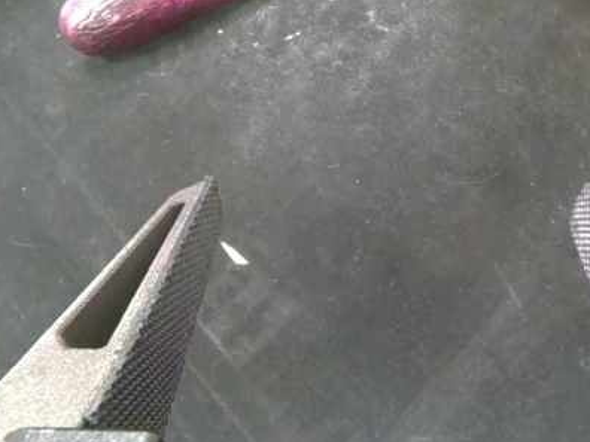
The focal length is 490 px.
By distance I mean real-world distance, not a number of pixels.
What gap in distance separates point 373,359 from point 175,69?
236 millimetres

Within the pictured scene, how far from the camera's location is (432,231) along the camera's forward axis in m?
0.26

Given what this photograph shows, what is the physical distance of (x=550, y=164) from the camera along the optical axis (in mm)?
246

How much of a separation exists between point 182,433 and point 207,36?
0.839 feet

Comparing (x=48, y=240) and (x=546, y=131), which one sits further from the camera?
(x=48, y=240)

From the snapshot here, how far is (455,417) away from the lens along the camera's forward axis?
9.11 inches

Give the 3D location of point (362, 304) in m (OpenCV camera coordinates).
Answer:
(0.038, 0.046, 0.262)

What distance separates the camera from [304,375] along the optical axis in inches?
10.36

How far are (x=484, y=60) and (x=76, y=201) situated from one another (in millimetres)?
278

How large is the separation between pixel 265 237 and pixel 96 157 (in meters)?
0.14

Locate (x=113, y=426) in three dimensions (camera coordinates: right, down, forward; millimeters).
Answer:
(-30, 35, 87)

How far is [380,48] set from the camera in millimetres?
299

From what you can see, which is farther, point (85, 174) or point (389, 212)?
point (85, 174)

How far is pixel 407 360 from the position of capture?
9.70 inches

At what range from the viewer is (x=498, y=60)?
0.890ft

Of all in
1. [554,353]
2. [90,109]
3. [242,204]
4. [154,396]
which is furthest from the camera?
[90,109]

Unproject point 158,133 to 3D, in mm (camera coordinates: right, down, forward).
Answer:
(-89, -59, 337)

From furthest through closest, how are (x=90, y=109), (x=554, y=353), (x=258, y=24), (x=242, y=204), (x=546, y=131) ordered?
(x=90, y=109) > (x=258, y=24) > (x=242, y=204) > (x=546, y=131) > (x=554, y=353)

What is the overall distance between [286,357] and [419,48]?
0.20 m

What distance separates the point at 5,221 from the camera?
14.18 inches

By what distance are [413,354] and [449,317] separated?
0.088ft

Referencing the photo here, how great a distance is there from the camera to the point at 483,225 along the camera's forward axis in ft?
0.82

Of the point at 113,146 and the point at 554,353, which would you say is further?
the point at 113,146
